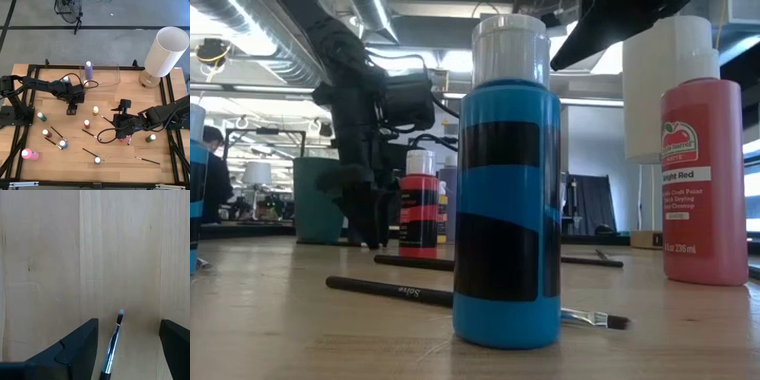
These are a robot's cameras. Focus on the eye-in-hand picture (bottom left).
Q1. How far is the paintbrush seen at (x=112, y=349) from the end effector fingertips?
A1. 0.7 inches

